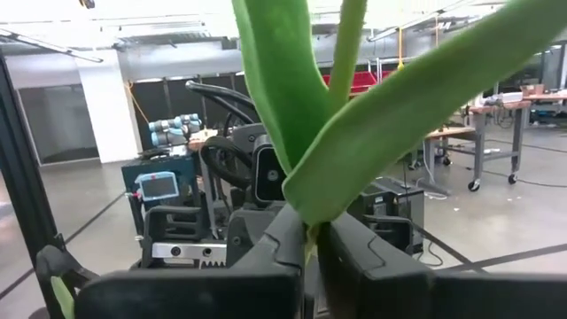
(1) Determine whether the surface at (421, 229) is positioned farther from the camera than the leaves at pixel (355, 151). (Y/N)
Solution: Y
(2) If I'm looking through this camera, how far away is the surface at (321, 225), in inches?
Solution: roughly 3.5 in
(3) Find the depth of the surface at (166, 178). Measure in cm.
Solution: roughly 245.0 cm
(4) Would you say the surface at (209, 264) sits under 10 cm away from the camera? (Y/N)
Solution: N
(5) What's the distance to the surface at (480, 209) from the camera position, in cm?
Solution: roughly 288.1 cm
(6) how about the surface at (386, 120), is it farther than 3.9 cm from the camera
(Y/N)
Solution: Y
